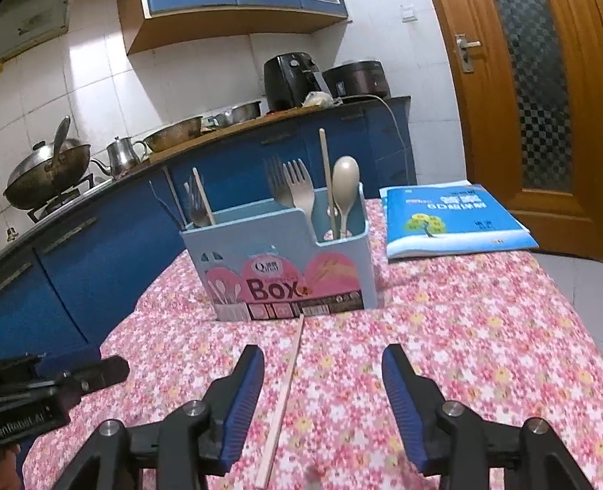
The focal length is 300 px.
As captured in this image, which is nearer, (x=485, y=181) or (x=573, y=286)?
(x=573, y=286)

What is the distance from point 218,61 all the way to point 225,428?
4.963 ft

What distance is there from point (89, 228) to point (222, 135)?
1.342 ft

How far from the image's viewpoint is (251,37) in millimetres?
1285

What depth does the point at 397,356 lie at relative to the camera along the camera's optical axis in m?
0.102

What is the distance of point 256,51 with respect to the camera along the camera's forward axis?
1324 millimetres

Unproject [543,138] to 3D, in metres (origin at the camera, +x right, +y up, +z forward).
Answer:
(1.023, 0.498, 0.927)

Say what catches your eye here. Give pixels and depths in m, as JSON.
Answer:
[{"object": "chopstick", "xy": [283, 391], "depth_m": 0.212}]

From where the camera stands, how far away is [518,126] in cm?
97.7

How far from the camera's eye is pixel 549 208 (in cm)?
102.4

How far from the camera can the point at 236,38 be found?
123.5cm

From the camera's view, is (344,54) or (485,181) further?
(344,54)

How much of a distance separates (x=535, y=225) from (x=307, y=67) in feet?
4.093

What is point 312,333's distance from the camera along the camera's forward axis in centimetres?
27.3

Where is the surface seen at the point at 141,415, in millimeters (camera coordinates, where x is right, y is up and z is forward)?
(-154, -153, 220)

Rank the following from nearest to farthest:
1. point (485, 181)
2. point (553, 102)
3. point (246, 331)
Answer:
point (246, 331), point (553, 102), point (485, 181)

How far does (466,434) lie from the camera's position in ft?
0.185

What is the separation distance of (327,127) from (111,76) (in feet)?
2.986
